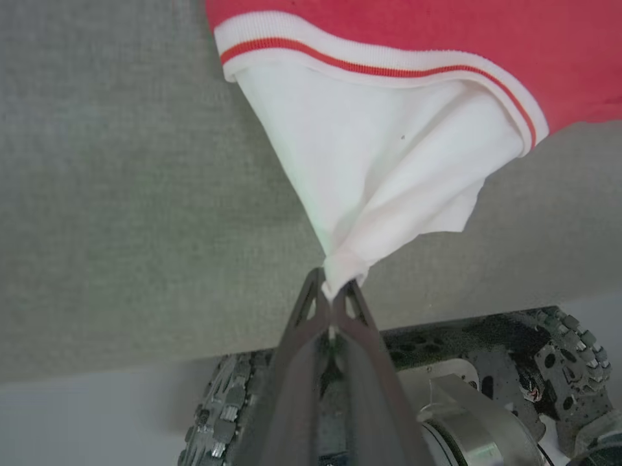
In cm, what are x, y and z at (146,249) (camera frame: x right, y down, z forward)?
(-7.7, 0.8, 15.3)

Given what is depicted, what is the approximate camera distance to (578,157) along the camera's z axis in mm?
175

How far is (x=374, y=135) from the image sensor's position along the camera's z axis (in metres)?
0.140

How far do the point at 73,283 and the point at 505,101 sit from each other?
22.4 centimetres

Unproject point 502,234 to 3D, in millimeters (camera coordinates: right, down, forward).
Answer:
(112, 1, 177)

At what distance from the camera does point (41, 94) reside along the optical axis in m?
0.136

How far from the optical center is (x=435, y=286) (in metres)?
0.178

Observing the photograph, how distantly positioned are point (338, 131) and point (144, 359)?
14.6 centimetres

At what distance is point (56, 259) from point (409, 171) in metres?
0.163

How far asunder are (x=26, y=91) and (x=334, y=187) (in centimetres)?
13.6

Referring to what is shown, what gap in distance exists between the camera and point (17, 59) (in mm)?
132

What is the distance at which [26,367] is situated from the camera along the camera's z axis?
0.512ft

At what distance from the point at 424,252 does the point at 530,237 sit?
7.1cm

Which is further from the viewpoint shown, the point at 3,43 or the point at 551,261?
the point at 551,261

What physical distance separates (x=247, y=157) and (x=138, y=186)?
50mm

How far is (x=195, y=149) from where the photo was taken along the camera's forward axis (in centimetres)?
14.8

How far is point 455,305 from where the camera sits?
0.184 meters

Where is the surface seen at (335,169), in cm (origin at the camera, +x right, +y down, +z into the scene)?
(1.0, -2.8, 13.5)

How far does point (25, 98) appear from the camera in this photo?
135mm
